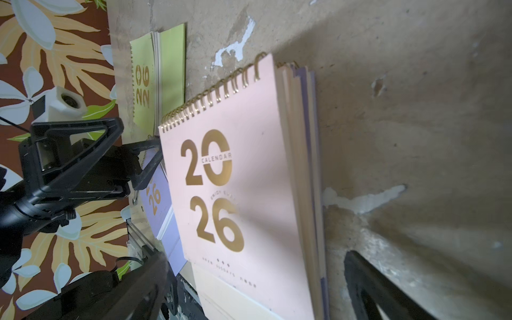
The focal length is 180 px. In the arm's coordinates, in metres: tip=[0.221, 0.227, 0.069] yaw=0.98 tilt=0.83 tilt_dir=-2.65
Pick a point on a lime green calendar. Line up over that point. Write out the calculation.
Lime green calendar: pixel (144, 80)
Going straight down, the gripper lands at: (274, 249)
Error right in the image ~ -0.323 m
Error up in the image ~ 0.158 m
Image right, in the arm's axes = (cos(yaw), sin(yaw)) = (cos(0.98), sin(0.98)) = (0.557, 0.830)
Image up, in the arm's axes = (-sin(yaw), cos(yaw)) = (-0.830, 0.557)
Move = error right * image right + error up * image up = -0.323 * (0.557, 0.830) + 0.158 * (-0.830, 0.557) = (-0.311, -0.180) m
New position = tip + move = (0.221, 0.227) + (-0.311, -0.180) = (-0.090, 0.047) m
Length of the move = sqrt((-0.311)**2 + (-0.180)**2) = 0.359 m
Lined up before the move (within 0.02 m)? 0.359 >= 0.02, so no
